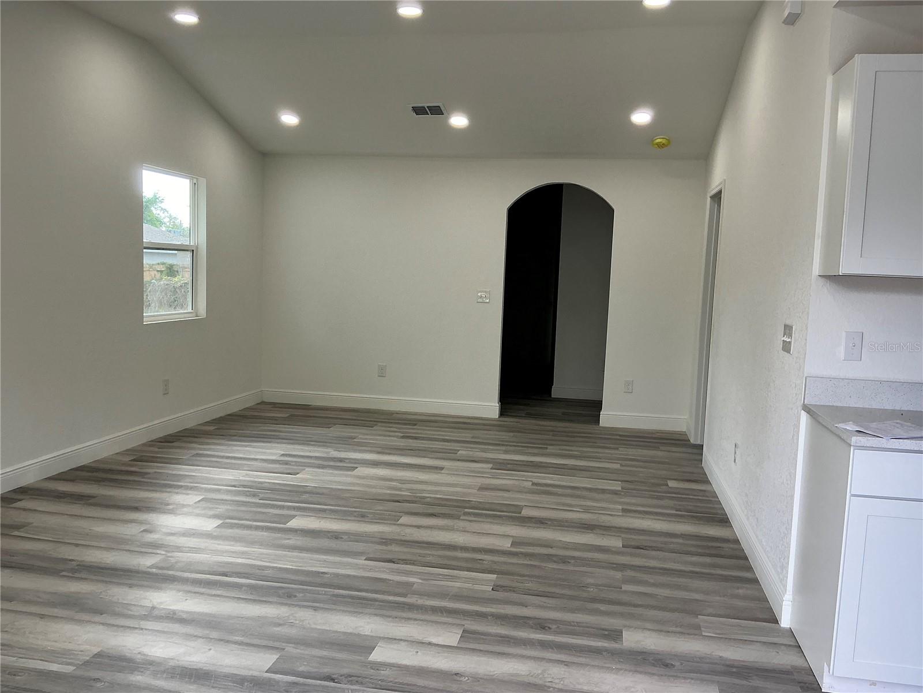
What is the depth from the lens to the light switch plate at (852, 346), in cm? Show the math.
Opposite edges: (853, 331), (851, 361)
Actual size across the line of sight ≈ 11.7 cm
Apparent size = √((853 − 851)² + (361 − 331)²) = 30 px
Focal length ≈ 750 px
Depth = focal length × actual size ÷ apparent size = 750 × 11.7 ÷ 30 = 292.5 cm
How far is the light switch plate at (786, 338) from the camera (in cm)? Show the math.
Opposite edges: (788, 323), (786, 353)
Actual size across the line of sight ≈ 12.6 cm
Apparent size = √((788 − 786)² + (353 − 323)²) = 30 px
Depth = focal length × actual size ÷ apparent size = 750 × 12.6 ÷ 30 = 315.0 cm
